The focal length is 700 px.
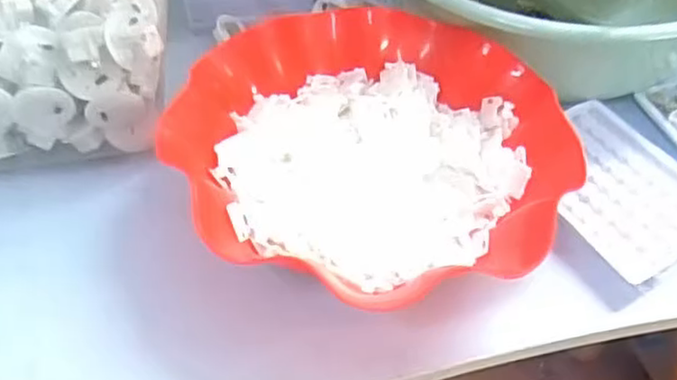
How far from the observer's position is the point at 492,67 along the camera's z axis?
462mm

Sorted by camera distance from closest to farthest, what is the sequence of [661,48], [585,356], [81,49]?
1. [81,49]
2. [661,48]
3. [585,356]

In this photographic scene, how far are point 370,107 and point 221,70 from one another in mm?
95

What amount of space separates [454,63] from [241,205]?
0.589 feet

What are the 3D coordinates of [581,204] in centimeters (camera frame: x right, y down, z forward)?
(15.1, 0.9, 43.0)

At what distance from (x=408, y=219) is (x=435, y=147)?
2.21 inches

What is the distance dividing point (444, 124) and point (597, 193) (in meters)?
0.105

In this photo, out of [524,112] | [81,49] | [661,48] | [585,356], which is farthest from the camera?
[585,356]

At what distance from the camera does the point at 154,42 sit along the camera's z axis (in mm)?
395

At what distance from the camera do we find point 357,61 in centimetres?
47.7

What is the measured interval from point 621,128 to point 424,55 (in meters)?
0.145

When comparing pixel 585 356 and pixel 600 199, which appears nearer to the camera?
pixel 600 199

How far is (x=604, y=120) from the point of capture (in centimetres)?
48.0

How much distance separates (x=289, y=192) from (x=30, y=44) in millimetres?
160

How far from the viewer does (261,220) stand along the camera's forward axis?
38.6cm

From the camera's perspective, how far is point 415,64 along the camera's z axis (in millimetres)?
471

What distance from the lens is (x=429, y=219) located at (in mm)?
414

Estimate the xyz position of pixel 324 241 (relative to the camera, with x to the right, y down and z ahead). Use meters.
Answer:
(-0.007, 0.029, 0.386)

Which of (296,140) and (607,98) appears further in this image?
(607,98)

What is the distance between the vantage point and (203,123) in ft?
1.371

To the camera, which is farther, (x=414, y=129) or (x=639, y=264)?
(x=414, y=129)

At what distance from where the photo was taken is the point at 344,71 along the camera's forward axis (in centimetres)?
47.5

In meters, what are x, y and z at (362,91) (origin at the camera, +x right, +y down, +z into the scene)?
(0.016, -0.064, 0.458)
